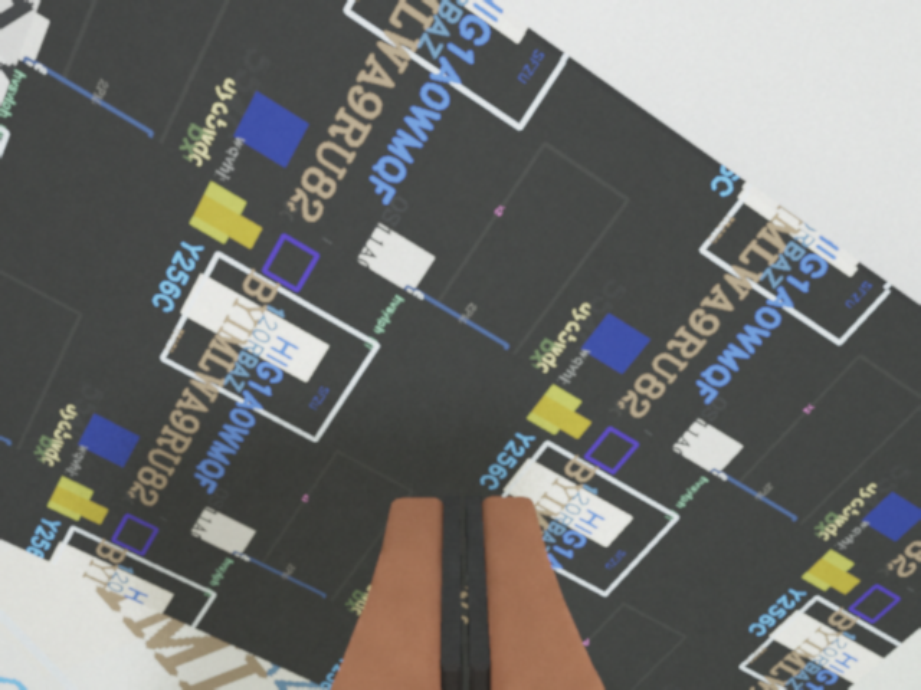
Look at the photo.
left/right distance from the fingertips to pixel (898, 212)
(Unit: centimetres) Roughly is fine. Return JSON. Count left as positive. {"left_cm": -8}
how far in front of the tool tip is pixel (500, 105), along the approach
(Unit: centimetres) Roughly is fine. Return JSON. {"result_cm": 3}
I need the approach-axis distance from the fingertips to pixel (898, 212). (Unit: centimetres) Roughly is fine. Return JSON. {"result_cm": 5}
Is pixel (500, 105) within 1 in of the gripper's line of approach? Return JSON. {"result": false}
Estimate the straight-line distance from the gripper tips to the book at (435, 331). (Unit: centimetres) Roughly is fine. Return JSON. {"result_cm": 3}
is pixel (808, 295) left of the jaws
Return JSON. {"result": false}
